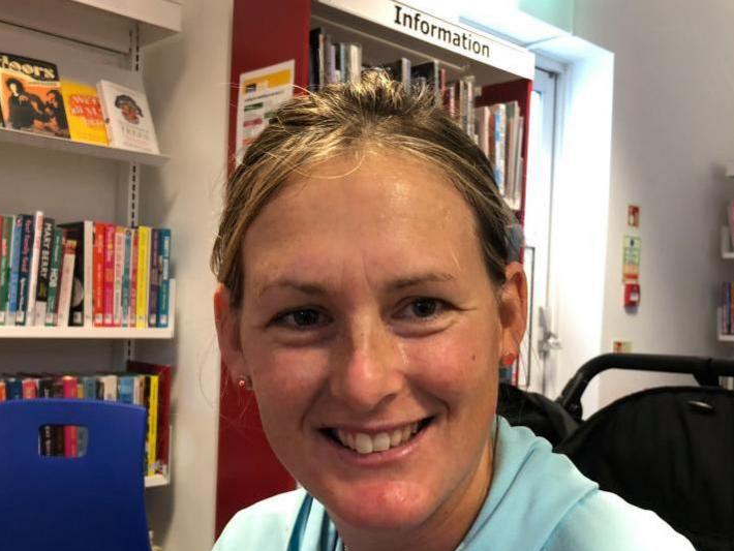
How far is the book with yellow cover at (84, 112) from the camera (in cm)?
230.1
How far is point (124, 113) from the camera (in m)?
2.391
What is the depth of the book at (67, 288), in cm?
222.1
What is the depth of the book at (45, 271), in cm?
217.6
